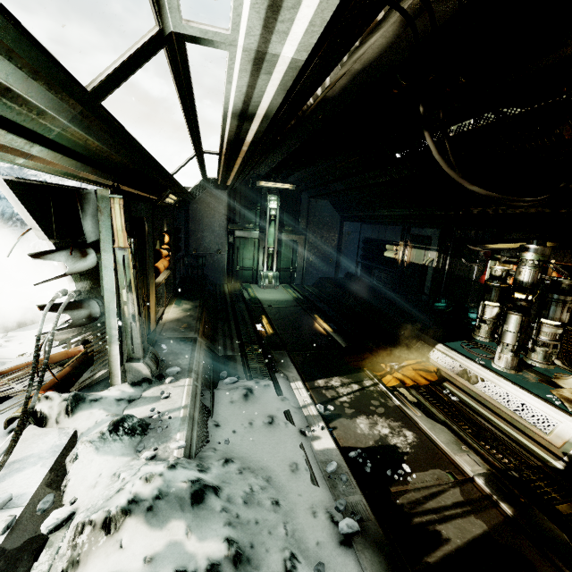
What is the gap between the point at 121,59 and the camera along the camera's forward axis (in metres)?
1.72

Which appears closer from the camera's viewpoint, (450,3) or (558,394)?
(450,3)

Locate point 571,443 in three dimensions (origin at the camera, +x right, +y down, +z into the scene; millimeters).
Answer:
(3974, 2195, 3980)

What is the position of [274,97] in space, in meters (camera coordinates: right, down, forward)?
(-0.11, -1.78, 2.71)

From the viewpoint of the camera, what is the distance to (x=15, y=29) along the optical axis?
1118 millimetres

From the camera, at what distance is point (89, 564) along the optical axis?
1953 mm

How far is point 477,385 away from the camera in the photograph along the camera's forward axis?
5.39m

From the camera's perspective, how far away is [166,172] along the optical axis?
4738mm

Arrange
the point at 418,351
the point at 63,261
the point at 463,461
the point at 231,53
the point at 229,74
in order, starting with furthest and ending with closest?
the point at 418,351
the point at 463,461
the point at 63,261
the point at 229,74
the point at 231,53

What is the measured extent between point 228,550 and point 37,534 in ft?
4.82

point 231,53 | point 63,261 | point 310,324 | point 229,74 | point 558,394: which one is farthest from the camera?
point 310,324

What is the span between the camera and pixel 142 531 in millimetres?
2129

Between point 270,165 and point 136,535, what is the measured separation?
35.4 feet

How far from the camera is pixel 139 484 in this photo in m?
2.35

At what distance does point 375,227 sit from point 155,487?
12163mm

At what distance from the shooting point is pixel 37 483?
2596mm

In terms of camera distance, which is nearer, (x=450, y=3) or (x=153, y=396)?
(x=450, y=3)

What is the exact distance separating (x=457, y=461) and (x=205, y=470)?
10.6 ft

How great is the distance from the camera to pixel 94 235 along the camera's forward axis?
12.4ft

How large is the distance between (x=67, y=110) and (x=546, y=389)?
7193 mm

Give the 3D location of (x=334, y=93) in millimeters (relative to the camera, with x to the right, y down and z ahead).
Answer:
(675, -2670, 3965)

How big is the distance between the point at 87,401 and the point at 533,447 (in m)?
6.13

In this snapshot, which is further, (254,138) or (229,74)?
(254,138)
